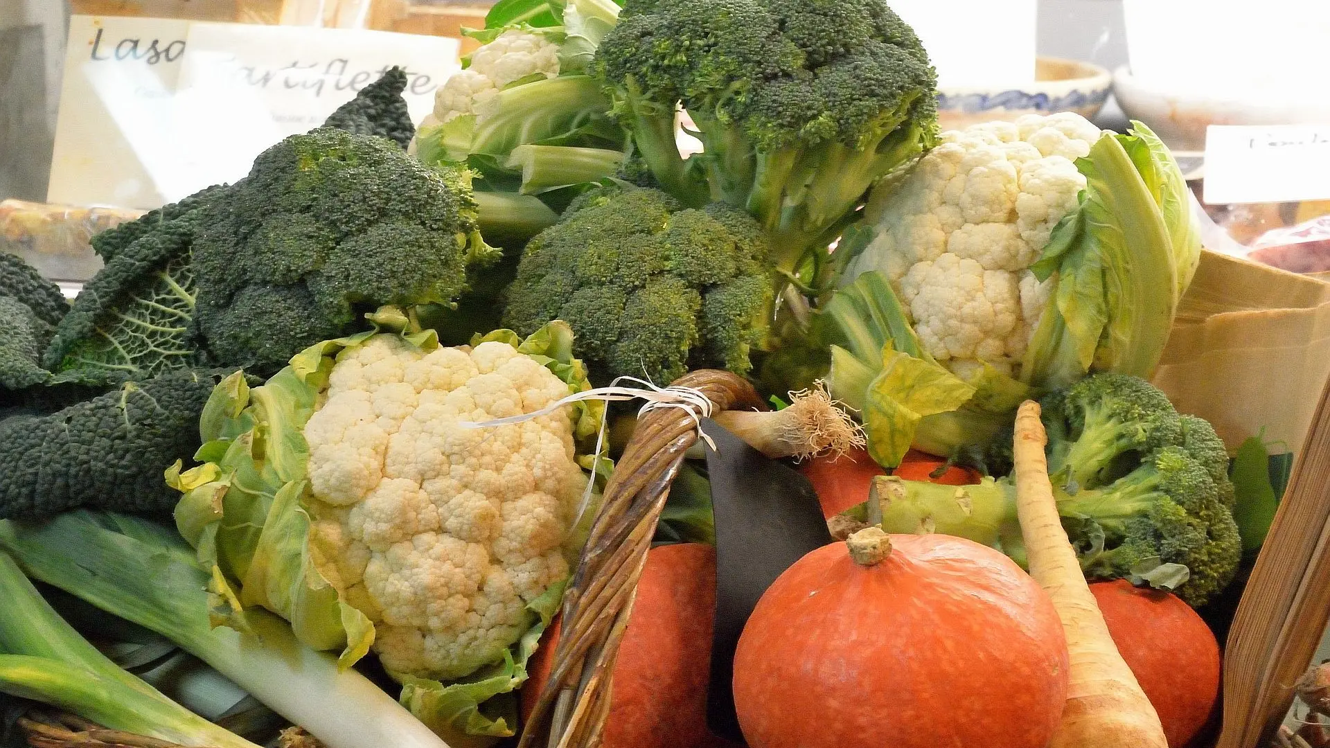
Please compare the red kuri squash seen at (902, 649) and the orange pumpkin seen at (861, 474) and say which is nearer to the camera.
the red kuri squash
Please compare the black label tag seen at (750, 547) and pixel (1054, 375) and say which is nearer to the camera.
the black label tag seen at (750, 547)
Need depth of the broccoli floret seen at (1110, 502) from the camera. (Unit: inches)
approx. 26.4in
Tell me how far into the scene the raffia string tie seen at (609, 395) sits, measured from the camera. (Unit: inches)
approx. 26.8in
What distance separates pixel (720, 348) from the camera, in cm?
approx. 72.1cm
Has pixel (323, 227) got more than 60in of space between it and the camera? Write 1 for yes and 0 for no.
0
